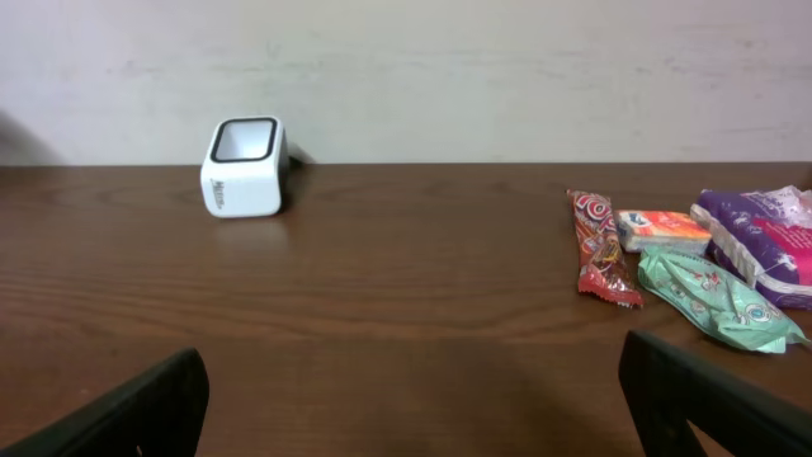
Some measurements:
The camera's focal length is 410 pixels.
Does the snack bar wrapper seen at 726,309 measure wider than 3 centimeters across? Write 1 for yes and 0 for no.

1

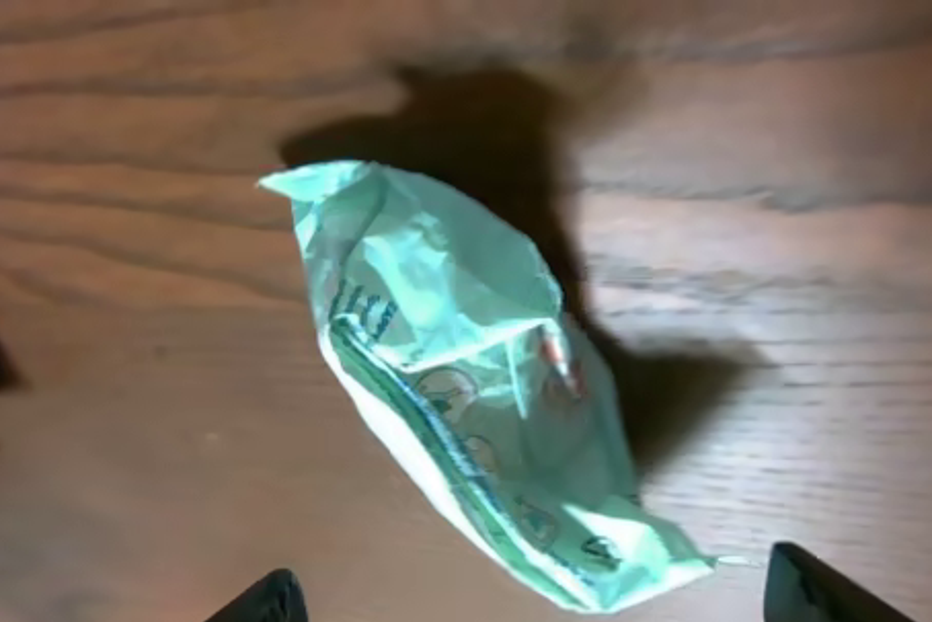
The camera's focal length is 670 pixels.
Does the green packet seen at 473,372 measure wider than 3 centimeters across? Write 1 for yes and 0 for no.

1

